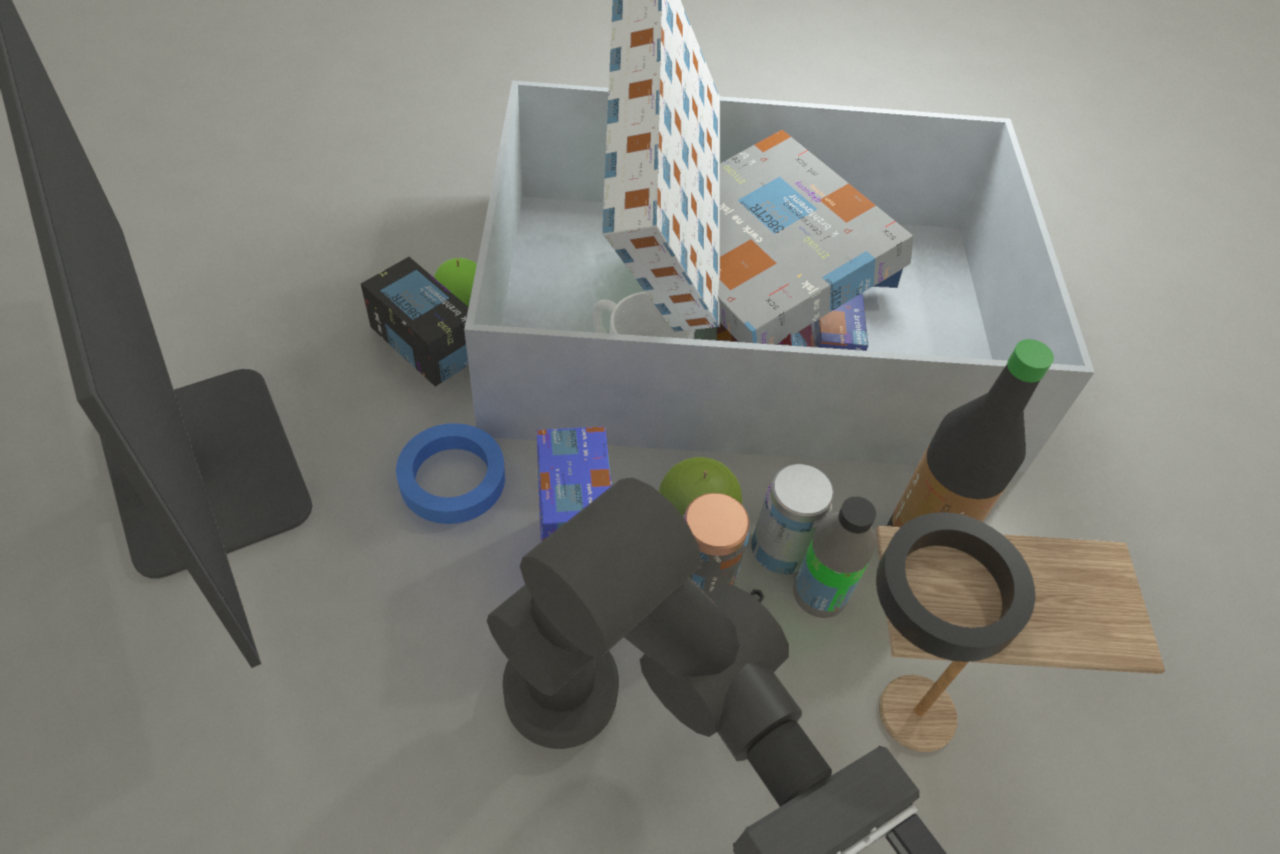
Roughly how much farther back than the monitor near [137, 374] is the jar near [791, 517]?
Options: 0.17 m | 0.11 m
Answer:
0.17 m
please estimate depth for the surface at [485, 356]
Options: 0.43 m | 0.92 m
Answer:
0.92 m
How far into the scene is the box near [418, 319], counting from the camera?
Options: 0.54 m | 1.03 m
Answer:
1.03 m
